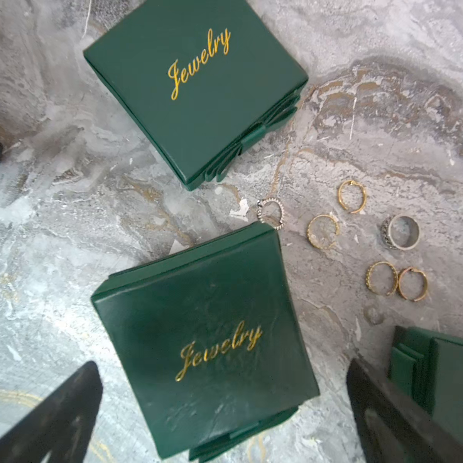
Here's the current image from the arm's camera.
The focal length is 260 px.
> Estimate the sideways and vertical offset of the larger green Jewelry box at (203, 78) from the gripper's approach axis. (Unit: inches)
left: 0.6 inches, then up: 3.7 inches
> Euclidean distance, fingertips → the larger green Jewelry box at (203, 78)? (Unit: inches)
approximately 5.2 inches
